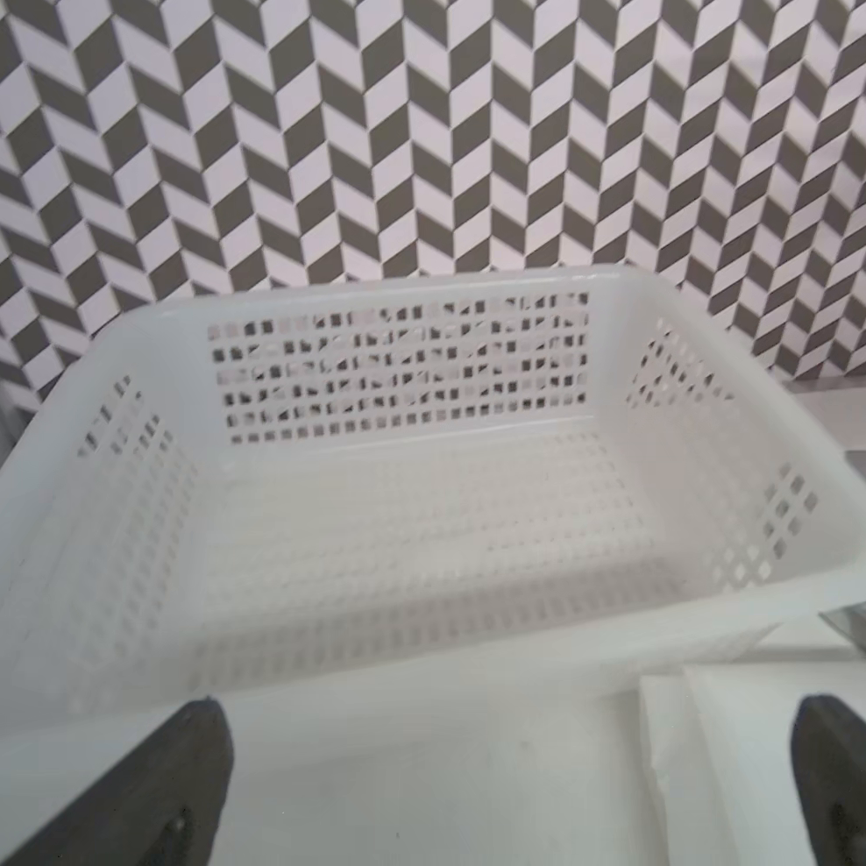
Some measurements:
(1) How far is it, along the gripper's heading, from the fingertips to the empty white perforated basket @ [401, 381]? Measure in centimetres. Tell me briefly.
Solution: Approx. 29.3 centimetres.
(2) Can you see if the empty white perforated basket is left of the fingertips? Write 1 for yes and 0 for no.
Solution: 1
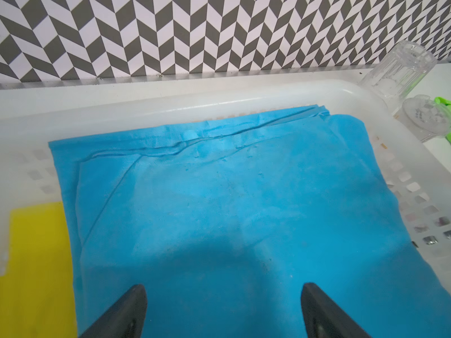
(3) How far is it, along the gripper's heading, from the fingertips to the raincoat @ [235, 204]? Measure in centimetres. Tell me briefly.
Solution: Approx. 5.6 centimetres.
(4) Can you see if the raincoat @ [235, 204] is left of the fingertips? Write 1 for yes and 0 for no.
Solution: 0
